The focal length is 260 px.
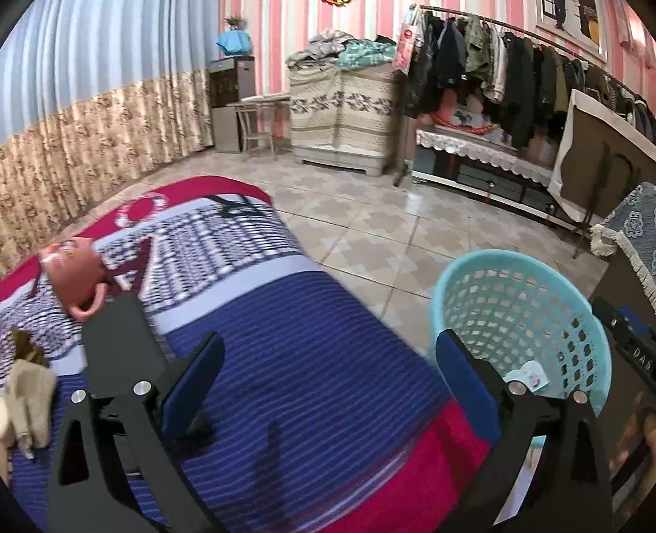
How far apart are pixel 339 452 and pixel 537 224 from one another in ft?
6.788

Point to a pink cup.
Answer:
[74, 275]

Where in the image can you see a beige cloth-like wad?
(27, 402)

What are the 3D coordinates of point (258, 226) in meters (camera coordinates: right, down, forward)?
(-0.083, -0.047, 0.301)

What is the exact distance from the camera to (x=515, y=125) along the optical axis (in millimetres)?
1132

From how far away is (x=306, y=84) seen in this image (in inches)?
62.18

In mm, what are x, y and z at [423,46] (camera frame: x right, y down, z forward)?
(580, -1321, 1086)

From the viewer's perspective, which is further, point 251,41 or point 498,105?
point 251,41

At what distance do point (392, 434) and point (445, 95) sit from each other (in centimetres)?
216.3

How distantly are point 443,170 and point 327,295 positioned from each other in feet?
5.891

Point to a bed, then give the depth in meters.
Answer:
[311, 372], 0.172 meters

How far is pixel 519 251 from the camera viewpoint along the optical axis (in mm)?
1187

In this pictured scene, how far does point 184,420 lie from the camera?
0.228 feet

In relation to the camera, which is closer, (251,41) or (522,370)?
(522,370)

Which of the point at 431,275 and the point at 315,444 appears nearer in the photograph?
the point at 315,444

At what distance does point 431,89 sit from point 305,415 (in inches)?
71.06

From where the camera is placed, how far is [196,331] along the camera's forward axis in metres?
0.188

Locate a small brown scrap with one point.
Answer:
(25,345)

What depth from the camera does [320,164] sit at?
79.53 inches

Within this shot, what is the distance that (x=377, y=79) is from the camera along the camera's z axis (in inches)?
54.62

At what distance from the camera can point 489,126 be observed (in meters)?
1.557
